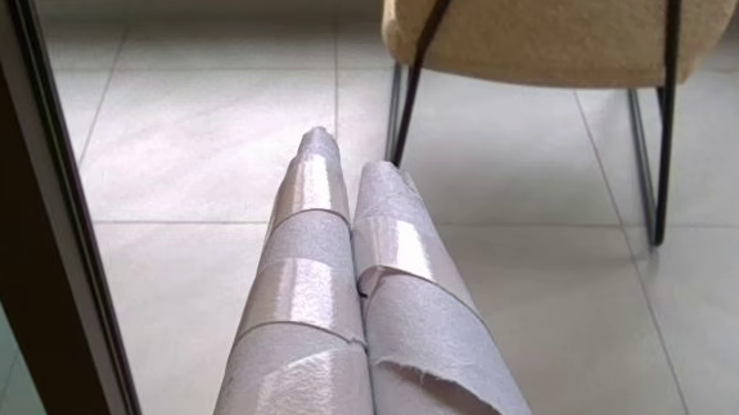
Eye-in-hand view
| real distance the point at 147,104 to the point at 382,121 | 0.6 m |
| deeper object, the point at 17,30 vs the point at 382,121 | the point at 382,121 |
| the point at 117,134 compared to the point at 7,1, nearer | the point at 7,1 |
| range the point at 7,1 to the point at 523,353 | 1.1 m |
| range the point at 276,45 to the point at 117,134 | 0.5 m |
